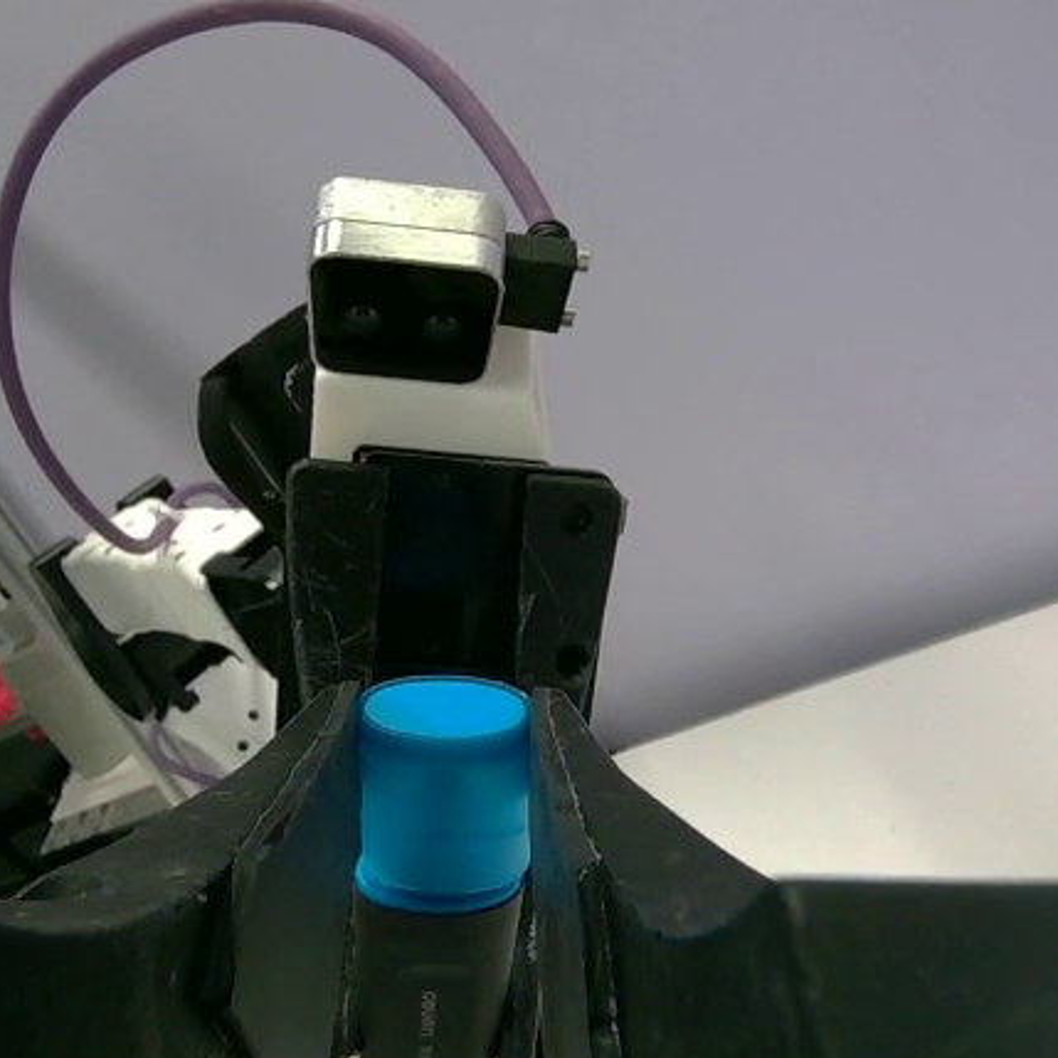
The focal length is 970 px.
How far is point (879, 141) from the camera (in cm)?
68.3
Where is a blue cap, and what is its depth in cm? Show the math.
Position in the image: (447, 750)
Edges: (442, 679), (442, 913)
Size in the image = 913 - 679 = 234 px
Physical size: about 3.5 cm
Distance = focal length * physical size / size in the image = 970 * 3.5 / 234 = 14.5 cm
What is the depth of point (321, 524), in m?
0.21
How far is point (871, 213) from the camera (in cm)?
70.6
